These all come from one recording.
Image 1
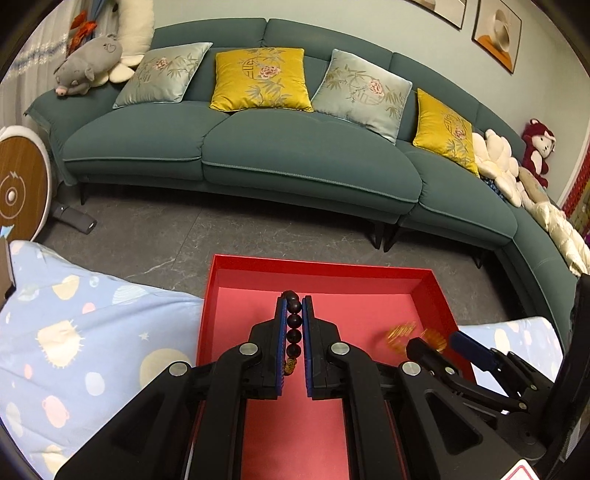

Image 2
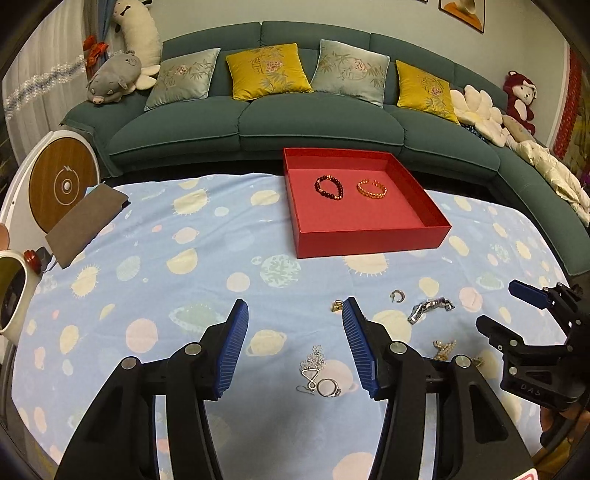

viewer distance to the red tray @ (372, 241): 0.294m
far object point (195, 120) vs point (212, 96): Point (212, 96)
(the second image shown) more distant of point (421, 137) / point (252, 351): Point (421, 137)
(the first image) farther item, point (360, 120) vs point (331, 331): Point (360, 120)
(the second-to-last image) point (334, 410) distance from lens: 0.158m
